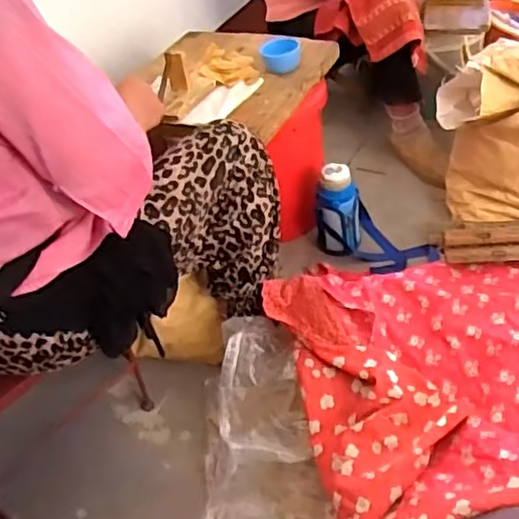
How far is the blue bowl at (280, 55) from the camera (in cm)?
124.2
